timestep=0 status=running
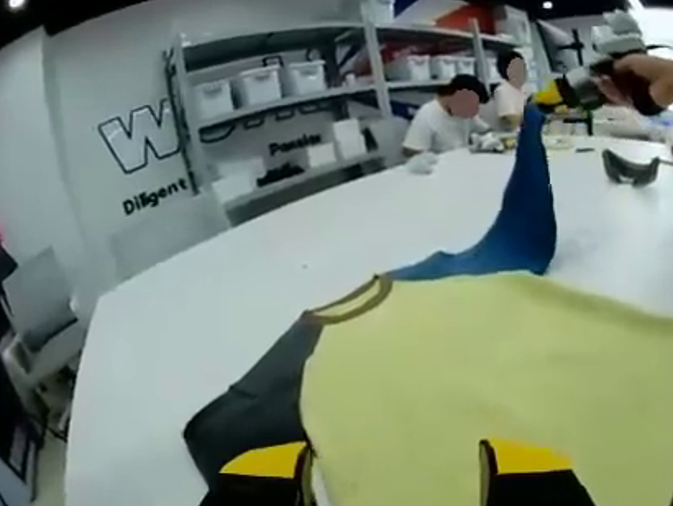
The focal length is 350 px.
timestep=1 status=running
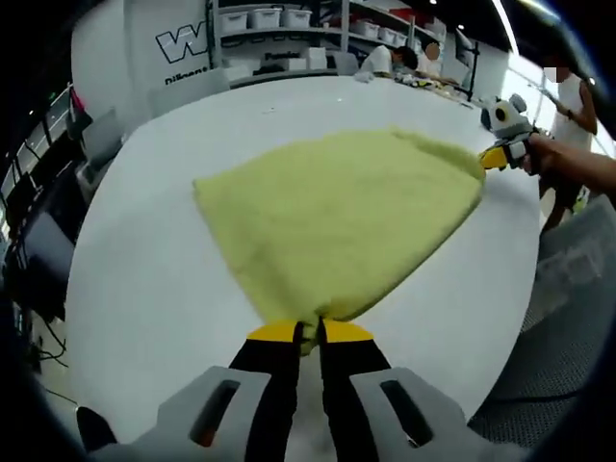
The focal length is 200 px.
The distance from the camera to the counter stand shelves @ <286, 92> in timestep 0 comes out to 234.4 cm.
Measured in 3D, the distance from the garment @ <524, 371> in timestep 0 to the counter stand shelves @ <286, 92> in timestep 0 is 250.3 cm.
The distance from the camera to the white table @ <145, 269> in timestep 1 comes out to 14.5 cm.
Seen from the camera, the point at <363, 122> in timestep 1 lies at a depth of 35.7 cm.
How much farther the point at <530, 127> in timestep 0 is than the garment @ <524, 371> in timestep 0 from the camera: 12.9 cm.
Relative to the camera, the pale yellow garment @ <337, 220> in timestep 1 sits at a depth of 17.2 cm.
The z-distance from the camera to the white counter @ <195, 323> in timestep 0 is 53.5 cm.
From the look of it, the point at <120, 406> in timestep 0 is 36.9 cm from the camera.
